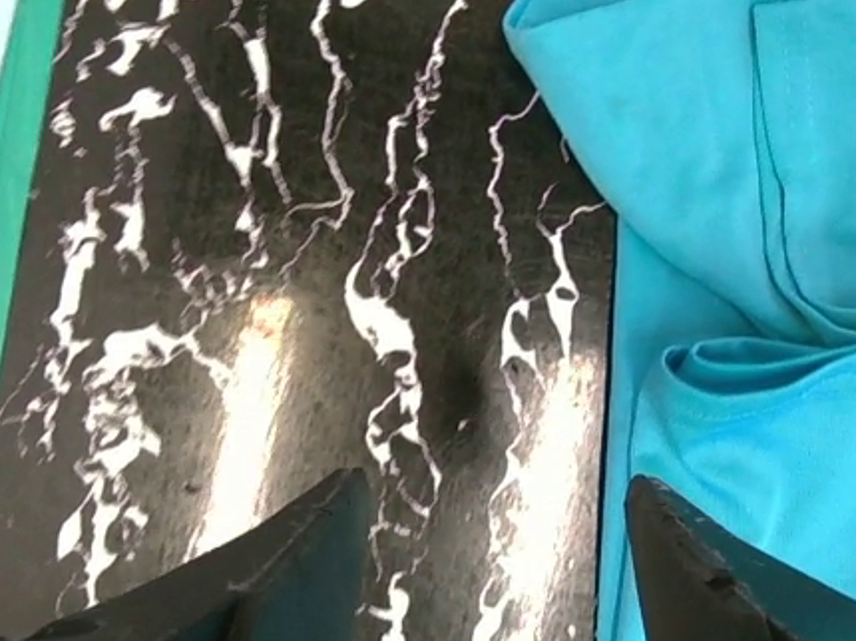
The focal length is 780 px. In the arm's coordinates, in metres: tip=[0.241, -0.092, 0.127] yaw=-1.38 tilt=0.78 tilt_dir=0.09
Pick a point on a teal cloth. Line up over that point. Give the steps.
Teal cloth: pixel (853, 124)
Spot straight below the gripper: (465, 420)
Error right in the picture ≈ 0.128 m
Error up in the picture ≈ 0.102 m
Picture right, in the arm's axes = (cos(yaw), sin(yaw)) = (cos(-1.38), sin(-1.38)) = (0.190, -0.982)
Picture up, in the arm's axes = (-sin(yaw), cos(yaw)) = (0.982, 0.190)
Move = error right × picture right + error up × picture up = 0.128 × (0.190, -0.982) + 0.102 × (0.982, 0.190) = (0.124, -0.106) m
New position = tip + move = (0.241, -0.092) + (0.124, -0.106) = (0.365, -0.198) m
Distance to move = √(0.124² + (-0.106)²) = 0.163 m
Lined up already (within 0.02 m)? 0.163 ≥ 0.02, so no
